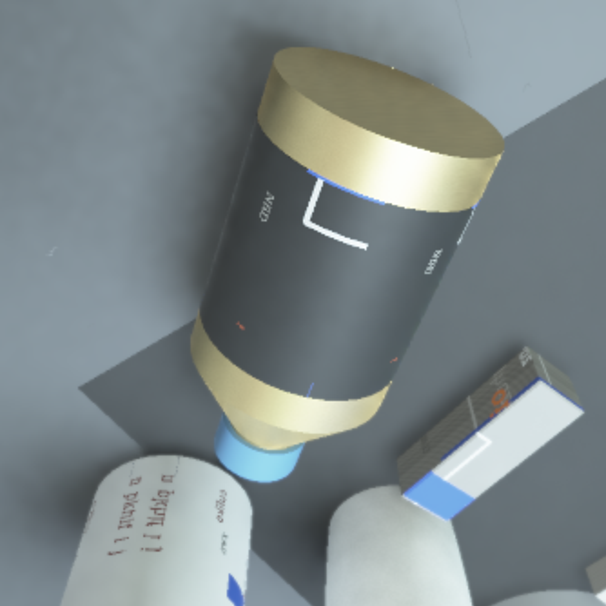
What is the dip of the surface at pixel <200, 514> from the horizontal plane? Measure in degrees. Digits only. 90
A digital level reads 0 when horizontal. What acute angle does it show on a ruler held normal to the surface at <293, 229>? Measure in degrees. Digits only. 58
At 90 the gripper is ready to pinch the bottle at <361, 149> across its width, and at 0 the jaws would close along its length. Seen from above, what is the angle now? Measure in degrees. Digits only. 71
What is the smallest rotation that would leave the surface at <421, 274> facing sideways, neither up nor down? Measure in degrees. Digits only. 51
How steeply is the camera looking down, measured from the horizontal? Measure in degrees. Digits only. 58
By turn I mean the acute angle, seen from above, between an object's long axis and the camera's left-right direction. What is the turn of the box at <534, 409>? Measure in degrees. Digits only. 52
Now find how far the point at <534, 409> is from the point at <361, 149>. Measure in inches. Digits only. 5
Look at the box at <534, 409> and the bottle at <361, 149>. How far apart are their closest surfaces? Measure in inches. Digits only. 2
